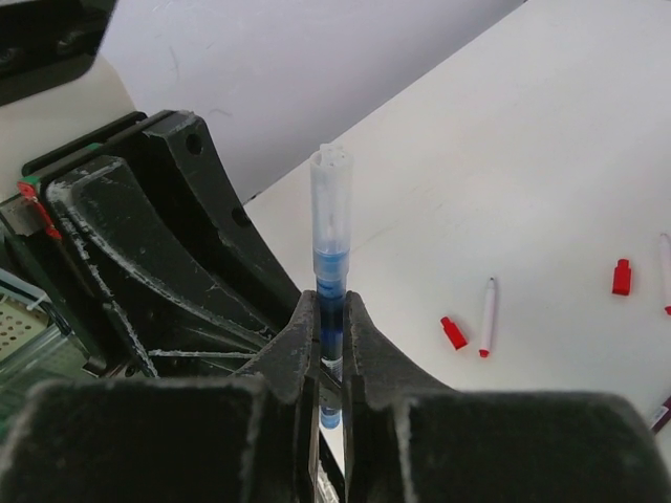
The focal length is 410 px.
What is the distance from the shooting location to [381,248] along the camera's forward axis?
0.513 meters

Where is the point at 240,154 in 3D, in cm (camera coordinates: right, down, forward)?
(-17.0, -16.7, 70.6)

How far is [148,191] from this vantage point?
0.143 metres

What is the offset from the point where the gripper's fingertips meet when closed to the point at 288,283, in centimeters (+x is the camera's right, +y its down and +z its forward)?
(-1.8, -0.4, 1.6)

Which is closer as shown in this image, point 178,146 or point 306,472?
point 306,472

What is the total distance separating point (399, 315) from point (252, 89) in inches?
17.00

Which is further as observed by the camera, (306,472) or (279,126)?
(279,126)

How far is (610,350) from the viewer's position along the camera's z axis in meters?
0.351

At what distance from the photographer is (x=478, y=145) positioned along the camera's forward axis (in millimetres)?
546

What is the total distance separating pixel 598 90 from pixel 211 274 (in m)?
0.568

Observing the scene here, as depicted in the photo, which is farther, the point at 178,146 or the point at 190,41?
the point at 190,41

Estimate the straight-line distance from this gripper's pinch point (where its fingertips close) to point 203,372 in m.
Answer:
0.069

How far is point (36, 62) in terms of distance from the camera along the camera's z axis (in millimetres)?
120

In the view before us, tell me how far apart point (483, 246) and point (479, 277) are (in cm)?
3.9

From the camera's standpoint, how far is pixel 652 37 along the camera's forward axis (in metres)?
0.530

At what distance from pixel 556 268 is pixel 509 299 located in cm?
5.6

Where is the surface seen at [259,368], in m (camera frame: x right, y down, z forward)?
(-0.016, 0.023, 0.082)

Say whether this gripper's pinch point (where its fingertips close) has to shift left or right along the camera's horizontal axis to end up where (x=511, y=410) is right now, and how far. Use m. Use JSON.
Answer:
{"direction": "right", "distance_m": 0.016}

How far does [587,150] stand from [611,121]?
0.053 meters

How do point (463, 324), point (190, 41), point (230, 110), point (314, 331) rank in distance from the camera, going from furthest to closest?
point (230, 110) → point (190, 41) → point (463, 324) → point (314, 331)

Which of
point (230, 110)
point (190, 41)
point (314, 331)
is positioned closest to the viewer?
point (314, 331)

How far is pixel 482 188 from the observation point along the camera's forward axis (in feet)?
1.651

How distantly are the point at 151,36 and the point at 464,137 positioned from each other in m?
0.444

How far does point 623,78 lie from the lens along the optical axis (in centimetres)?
51.2

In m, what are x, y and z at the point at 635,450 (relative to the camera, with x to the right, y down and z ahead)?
(0.023, 0.015, 0.031)

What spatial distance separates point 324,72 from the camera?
26.84 inches

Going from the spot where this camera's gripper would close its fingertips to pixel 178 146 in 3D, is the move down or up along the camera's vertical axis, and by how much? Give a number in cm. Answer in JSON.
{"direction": "up", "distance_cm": 5.4}
